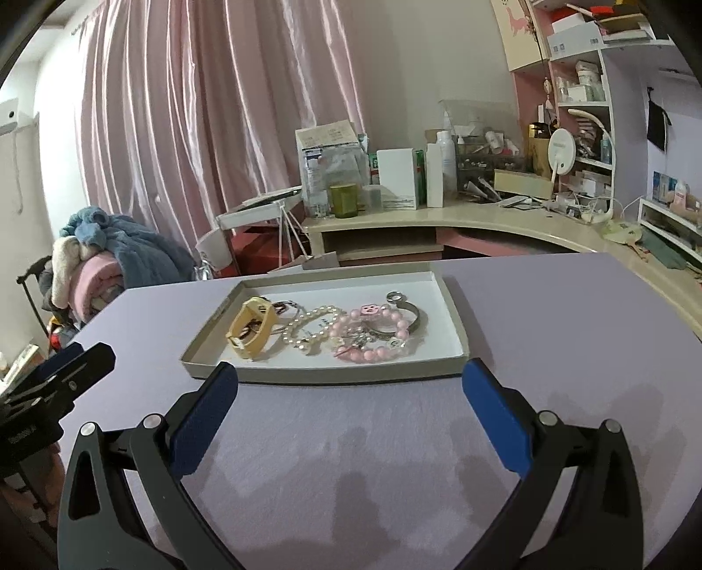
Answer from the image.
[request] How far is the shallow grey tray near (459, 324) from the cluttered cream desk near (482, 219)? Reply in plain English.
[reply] The shallow grey tray near (459, 324) and the cluttered cream desk near (482, 219) are 51.6 cm apart.
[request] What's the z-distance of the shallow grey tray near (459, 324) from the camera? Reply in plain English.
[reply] From the look of it, the shallow grey tray near (459, 324) is 26.0 cm from the camera.
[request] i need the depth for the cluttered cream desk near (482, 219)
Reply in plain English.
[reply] The distance from the camera to the cluttered cream desk near (482, 219) comes out to 65.6 cm.
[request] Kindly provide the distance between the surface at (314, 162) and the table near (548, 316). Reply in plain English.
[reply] A string stretched from the surface at (314, 162) to the table near (548, 316) would measure 69.6 cm.
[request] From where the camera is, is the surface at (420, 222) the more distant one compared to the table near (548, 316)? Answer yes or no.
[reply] yes
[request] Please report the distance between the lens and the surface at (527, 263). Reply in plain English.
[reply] The surface at (527, 263) is at a depth of 38.2 cm.
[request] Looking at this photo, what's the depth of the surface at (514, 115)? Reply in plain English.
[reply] The photo places the surface at (514, 115) at a depth of 83.4 cm.
